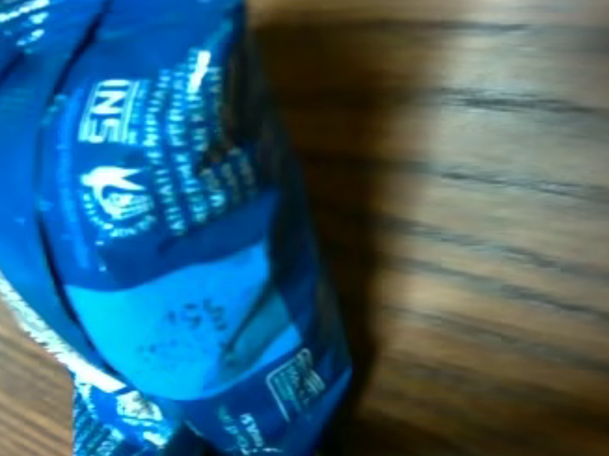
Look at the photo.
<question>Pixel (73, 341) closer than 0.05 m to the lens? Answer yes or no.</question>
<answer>no</answer>
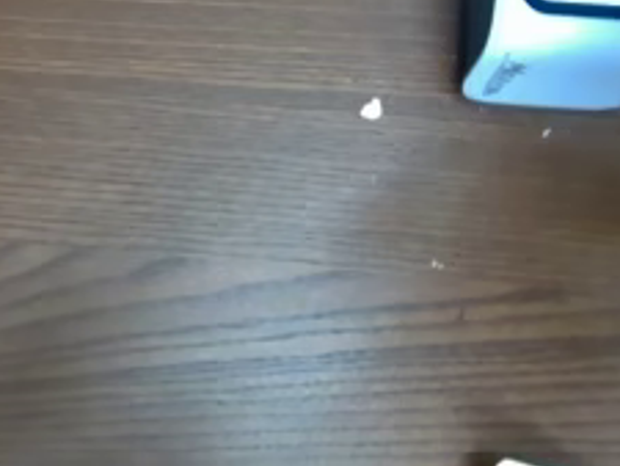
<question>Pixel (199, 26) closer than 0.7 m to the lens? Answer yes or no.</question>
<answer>yes</answer>
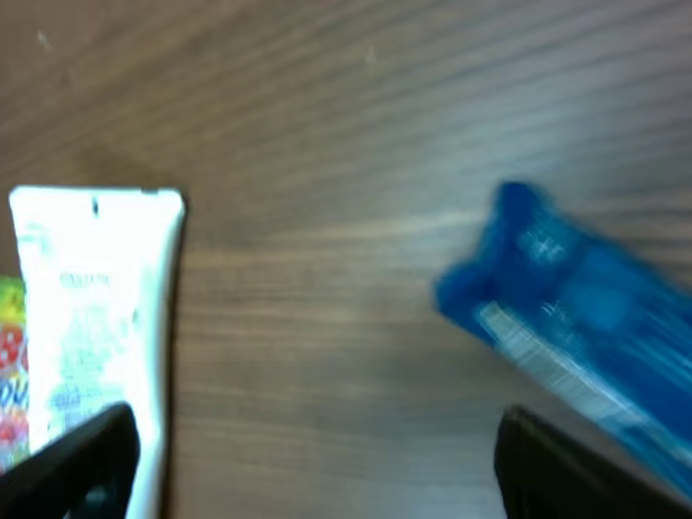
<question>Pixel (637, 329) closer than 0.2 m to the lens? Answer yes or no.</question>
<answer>yes</answer>
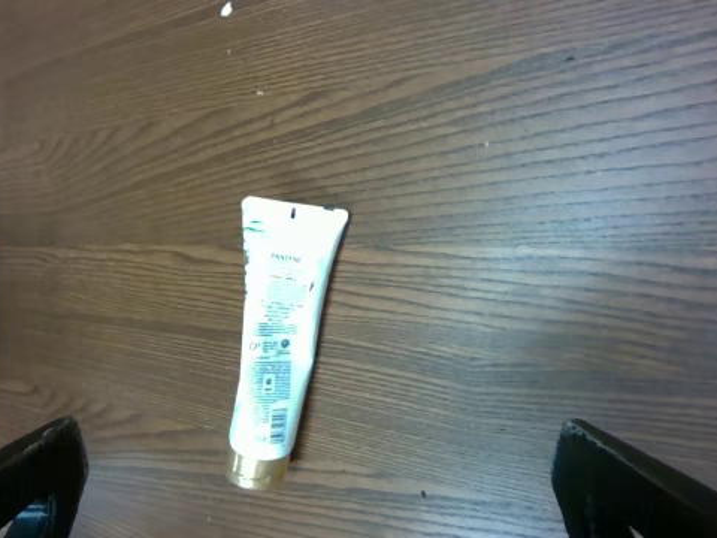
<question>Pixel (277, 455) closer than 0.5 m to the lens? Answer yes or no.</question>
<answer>yes</answer>
